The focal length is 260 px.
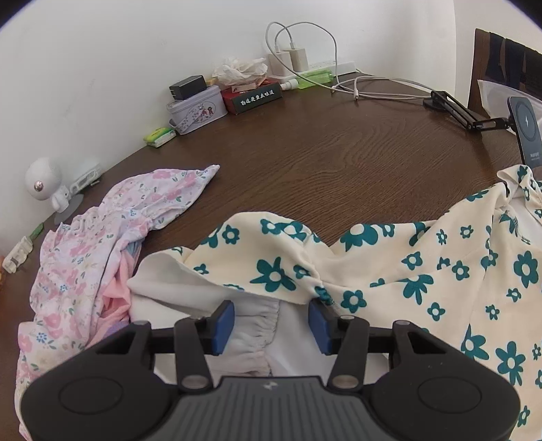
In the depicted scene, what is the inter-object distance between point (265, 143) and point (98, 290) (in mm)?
275

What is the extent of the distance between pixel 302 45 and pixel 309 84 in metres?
0.135

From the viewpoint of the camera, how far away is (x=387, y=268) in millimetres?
157

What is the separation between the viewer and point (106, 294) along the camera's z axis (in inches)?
7.12

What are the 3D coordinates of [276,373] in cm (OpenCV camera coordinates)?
(0.3, 8.9, 13.1)

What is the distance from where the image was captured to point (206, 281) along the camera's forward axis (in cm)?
15.6

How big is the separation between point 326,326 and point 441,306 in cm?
9.4

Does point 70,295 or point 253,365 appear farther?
point 70,295

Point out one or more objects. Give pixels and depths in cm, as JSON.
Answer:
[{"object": "worktop", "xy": [340, 152], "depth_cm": 29.5}, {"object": "small tin", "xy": [198, 111], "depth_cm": 44.4}, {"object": "dark red box", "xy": [256, 97], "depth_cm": 45.8}, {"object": "floral dress", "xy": [425, 272], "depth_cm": 14.8}, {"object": "pink floral garment", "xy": [99, 256], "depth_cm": 20.7}]

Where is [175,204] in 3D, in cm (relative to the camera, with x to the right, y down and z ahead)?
(-10.9, -2.0, 28.1)

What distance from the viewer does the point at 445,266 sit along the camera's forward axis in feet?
0.491

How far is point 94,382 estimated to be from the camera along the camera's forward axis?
46 mm

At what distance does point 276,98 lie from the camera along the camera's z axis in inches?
18.74

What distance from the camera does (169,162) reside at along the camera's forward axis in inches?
15.21

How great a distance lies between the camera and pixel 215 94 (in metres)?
0.446

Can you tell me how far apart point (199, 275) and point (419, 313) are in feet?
0.466

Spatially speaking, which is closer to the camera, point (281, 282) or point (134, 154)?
point (281, 282)

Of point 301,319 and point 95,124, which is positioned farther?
point 95,124
